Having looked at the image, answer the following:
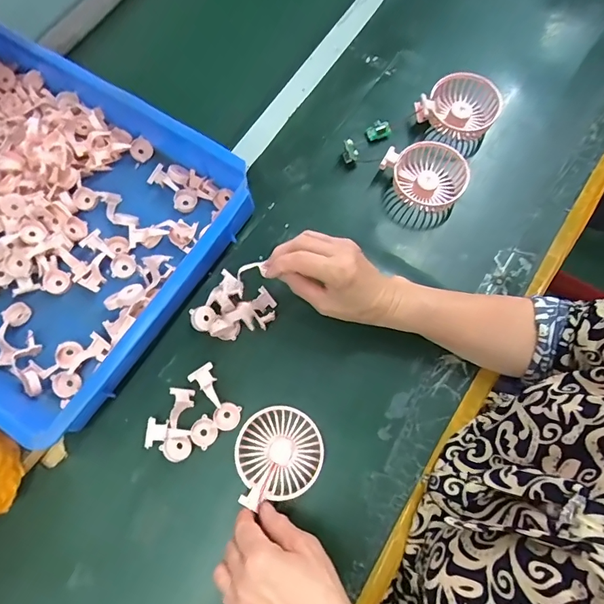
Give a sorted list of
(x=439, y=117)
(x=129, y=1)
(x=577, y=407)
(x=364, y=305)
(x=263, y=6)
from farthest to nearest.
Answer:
(x=129, y=1), (x=263, y=6), (x=439, y=117), (x=364, y=305), (x=577, y=407)

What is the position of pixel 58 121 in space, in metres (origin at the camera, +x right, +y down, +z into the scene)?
(-0.314, -0.232, 0.549)

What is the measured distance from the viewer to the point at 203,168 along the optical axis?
53.6cm

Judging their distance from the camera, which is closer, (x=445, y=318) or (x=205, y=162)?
(x=445, y=318)

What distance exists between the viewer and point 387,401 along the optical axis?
1.583 feet

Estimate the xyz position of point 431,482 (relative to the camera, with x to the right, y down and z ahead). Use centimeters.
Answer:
(12.7, 17.6, 41.6)

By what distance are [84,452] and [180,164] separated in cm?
37.2

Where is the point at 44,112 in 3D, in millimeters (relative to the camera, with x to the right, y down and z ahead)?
(-351, -258, 580)

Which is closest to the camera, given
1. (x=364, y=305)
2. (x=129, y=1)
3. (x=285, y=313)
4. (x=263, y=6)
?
(x=364, y=305)

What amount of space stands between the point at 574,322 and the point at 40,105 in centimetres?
71.6

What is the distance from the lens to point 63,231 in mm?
523

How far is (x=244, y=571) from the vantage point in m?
0.349

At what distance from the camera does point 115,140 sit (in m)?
0.568

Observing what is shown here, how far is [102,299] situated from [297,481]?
30.9 cm

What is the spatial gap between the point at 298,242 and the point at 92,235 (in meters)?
0.275

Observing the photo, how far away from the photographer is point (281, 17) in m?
1.174

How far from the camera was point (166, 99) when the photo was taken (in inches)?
64.90

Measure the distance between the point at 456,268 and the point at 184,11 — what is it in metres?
1.284

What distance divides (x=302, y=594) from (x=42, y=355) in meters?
0.382

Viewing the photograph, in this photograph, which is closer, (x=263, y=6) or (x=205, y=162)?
(x=205, y=162)

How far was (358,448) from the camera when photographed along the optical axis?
1.576 ft

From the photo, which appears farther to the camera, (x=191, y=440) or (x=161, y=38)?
(x=161, y=38)

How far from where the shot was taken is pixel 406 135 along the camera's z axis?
570 mm
